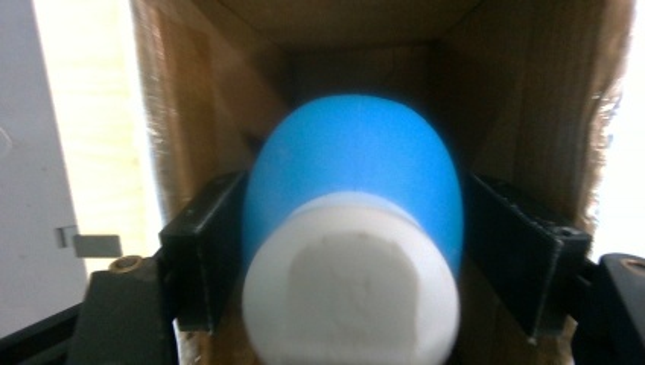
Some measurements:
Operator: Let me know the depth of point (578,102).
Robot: Point (578,102) sits about 0.075 m away.
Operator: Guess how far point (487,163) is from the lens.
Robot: The depth is 0.125 m.
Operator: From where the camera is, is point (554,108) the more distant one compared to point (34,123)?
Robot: no
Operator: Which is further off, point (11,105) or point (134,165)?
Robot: Point (11,105), by depth.
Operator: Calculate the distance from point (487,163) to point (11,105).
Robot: About 1.351 m, straight-line.
